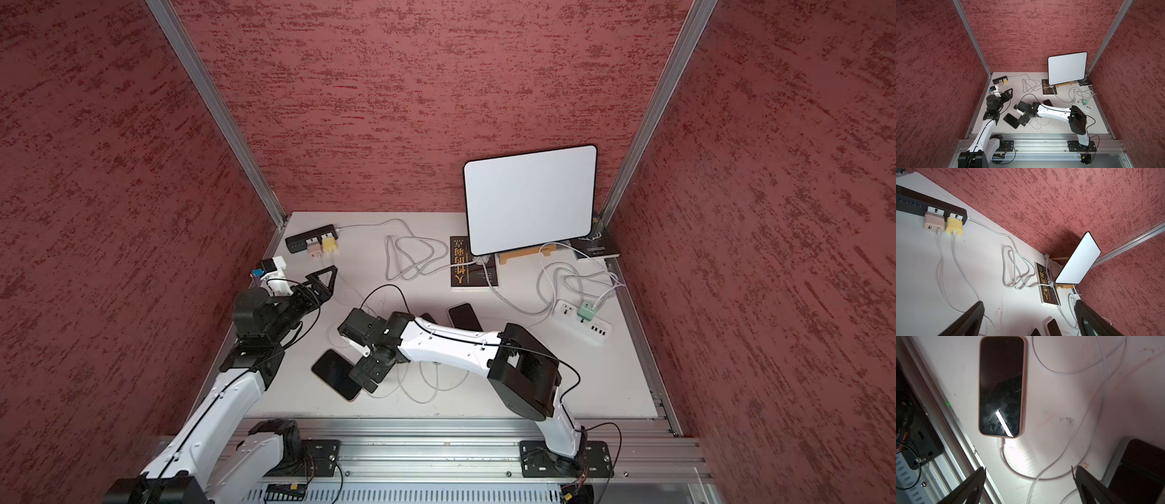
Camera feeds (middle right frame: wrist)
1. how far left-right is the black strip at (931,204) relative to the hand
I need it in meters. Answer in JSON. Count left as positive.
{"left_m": 0.272}
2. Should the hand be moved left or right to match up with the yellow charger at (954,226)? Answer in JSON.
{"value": "left"}
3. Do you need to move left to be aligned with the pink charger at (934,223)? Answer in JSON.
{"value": true}
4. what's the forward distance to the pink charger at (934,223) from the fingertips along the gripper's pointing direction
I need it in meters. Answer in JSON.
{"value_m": 0.203}
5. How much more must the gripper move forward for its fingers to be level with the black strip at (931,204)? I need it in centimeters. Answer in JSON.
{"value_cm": 22.5}
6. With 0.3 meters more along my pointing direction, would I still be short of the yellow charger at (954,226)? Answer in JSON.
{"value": false}
